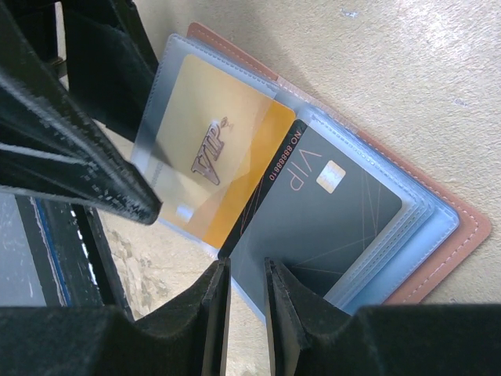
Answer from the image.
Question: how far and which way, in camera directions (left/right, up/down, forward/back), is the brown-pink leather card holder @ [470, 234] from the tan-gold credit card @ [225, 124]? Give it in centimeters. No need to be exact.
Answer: Right 9 centimetres; down 5 centimetres; back 4 centimetres

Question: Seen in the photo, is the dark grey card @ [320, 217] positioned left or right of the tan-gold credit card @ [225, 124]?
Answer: Right

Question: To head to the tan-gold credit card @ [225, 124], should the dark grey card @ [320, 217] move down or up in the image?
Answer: Up

